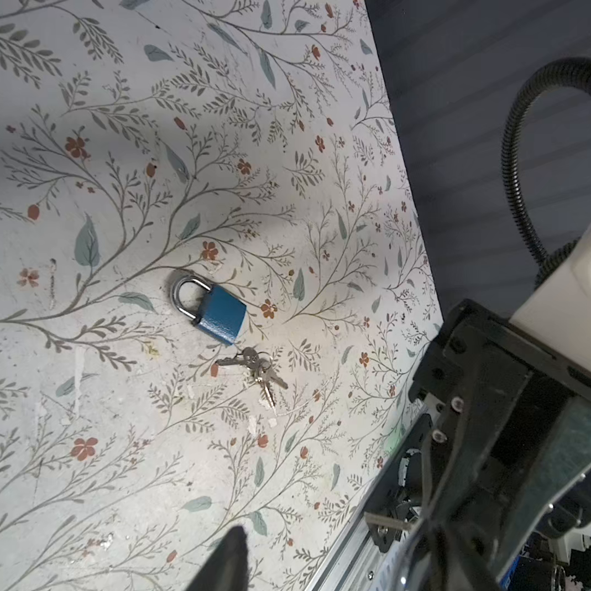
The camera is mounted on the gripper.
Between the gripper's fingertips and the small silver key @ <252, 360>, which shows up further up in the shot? The small silver key @ <252, 360>.
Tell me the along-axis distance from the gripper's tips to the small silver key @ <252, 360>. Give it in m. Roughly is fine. 0.23 metres.
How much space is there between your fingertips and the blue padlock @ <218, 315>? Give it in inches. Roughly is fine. 9 inches.
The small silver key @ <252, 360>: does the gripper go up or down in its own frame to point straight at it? Down.
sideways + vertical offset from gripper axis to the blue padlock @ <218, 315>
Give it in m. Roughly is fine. 0.09 metres left, then 0.04 metres down.
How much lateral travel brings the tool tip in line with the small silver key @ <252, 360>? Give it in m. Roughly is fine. 0.07 metres left.
